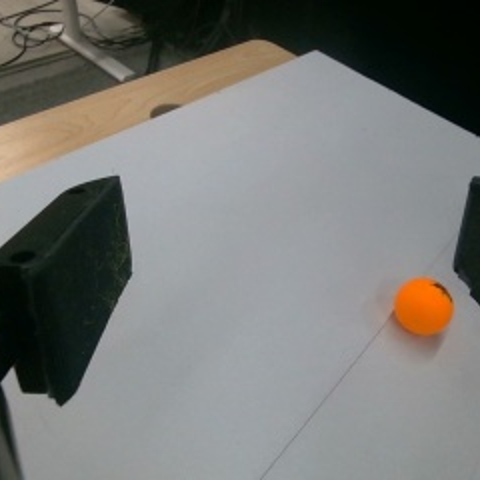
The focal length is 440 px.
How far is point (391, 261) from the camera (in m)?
0.36
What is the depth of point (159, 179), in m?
0.39
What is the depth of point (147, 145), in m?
0.41
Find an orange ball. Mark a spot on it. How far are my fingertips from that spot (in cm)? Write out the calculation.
Where the fingertips would meet: at (284, 221), depth ≈ 10.8 cm
Orange ball: at (423, 299), depth ≈ 29.4 cm
Ahead = object depth - fingertip depth = 29.4 - 10.8 = 18.6 cm
Right of the fingertips ≈ 10.2 cm
Down from the fingertips ≈ 4.5 cm
Total distance = √(ahead² + right² + down²) = √(18.6² + 10.2² + 4.5²) = 21.7 cm
